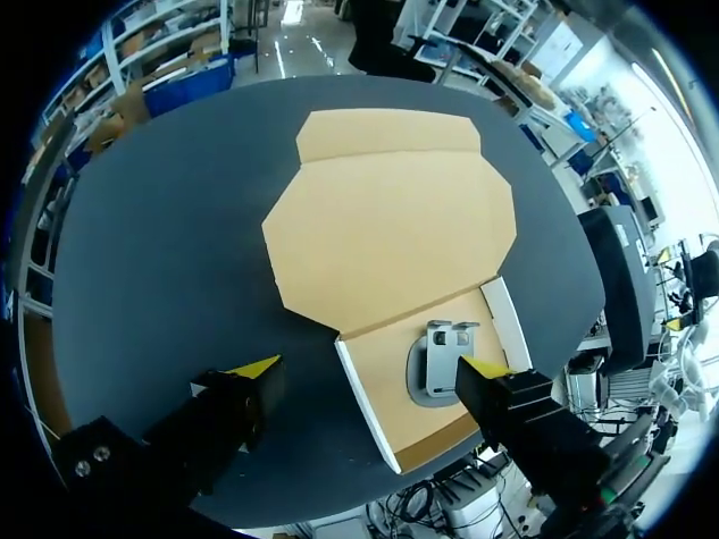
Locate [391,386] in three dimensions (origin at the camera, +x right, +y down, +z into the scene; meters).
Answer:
(0.032, 0.120, 0.224)

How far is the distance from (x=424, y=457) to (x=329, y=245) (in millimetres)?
217

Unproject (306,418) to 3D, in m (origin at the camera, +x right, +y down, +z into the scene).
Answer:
(-0.054, 0.145, 0.198)

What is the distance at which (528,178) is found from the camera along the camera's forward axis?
412 millimetres

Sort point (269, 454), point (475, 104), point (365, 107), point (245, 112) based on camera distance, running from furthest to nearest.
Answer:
1. point (475, 104)
2. point (365, 107)
3. point (245, 112)
4. point (269, 454)

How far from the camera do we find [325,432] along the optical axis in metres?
0.195

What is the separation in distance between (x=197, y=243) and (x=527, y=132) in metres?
2.441

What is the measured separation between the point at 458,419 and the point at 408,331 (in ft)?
0.409

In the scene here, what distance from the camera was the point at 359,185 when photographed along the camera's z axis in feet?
0.591

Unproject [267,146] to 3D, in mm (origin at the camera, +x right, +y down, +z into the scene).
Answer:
(-134, -178, 295)

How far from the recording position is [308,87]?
14.40 inches

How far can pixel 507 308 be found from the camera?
0.817 feet

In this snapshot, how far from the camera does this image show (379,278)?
19.9 centimetres

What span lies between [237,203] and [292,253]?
15.0cm

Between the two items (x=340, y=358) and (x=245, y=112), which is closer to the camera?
(x=340, y=358)

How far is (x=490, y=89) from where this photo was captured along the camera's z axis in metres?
2.310

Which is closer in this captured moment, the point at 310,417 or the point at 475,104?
the point at 310,417

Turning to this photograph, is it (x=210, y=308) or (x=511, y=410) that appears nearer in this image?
(x=511, y=410)

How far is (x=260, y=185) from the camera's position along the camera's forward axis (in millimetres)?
272

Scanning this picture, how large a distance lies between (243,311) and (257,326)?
0.069 feet

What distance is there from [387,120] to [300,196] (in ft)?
0.322

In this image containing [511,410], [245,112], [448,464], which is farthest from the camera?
[245,112]

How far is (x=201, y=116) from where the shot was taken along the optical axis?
300mm
